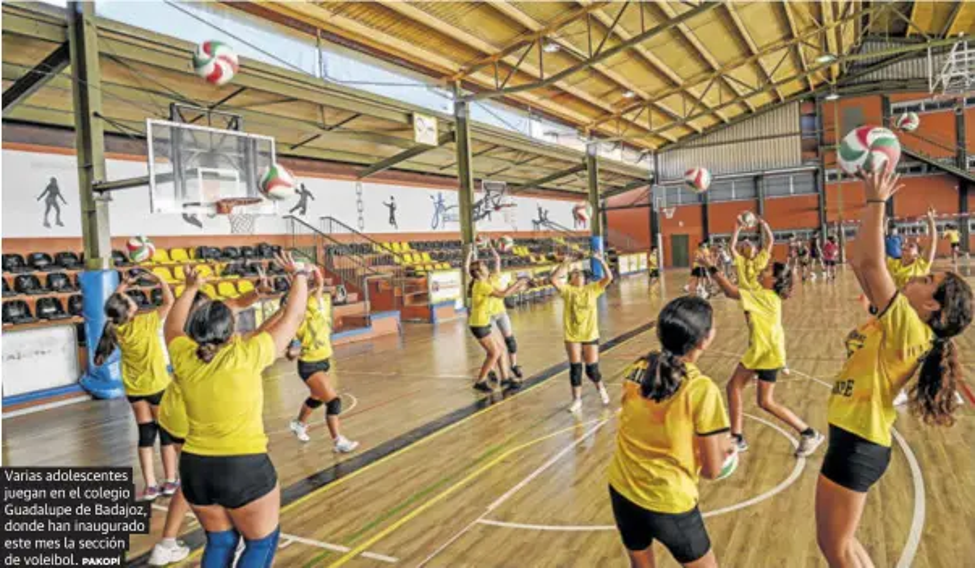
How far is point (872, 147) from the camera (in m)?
2.840
